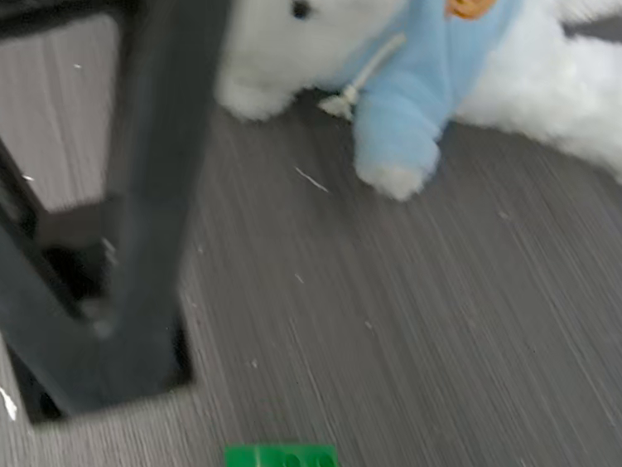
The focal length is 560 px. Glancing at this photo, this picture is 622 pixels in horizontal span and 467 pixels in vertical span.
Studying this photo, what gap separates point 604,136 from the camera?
38.7cm

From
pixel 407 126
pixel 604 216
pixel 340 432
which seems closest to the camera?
pixel 340 432

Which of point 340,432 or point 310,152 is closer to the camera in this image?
point 340,432

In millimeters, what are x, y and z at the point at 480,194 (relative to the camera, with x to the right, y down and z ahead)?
(97, -25, 413)

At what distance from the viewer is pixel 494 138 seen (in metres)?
0.437

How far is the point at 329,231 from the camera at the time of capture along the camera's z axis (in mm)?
354

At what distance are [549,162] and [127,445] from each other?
32.8 cm

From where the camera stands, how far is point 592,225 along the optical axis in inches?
17.34

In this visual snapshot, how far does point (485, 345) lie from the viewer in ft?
1.217

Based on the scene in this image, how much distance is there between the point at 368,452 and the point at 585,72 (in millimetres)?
230

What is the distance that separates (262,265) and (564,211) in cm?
21.0

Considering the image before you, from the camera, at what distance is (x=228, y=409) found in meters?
0.289

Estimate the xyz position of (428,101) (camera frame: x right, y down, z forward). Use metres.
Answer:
(0.058, -0.068, 0.345)

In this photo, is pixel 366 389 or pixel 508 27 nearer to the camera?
pixel 366 389

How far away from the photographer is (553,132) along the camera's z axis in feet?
1.282

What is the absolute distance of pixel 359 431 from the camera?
1.041 feet

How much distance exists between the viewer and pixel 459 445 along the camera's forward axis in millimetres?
340

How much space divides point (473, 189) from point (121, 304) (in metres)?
0.351

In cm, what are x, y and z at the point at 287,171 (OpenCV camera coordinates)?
(-1.6, -3.5, 35.7)

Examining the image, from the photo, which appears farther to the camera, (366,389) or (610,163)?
(610,163)

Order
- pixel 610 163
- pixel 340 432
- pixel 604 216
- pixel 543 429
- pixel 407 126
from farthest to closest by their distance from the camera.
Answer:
pixel 604 216 > pixel 610 163 > pixel 543 429 > pixel 407 126 > pixel 340 432

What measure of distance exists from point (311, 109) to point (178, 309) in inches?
12.01
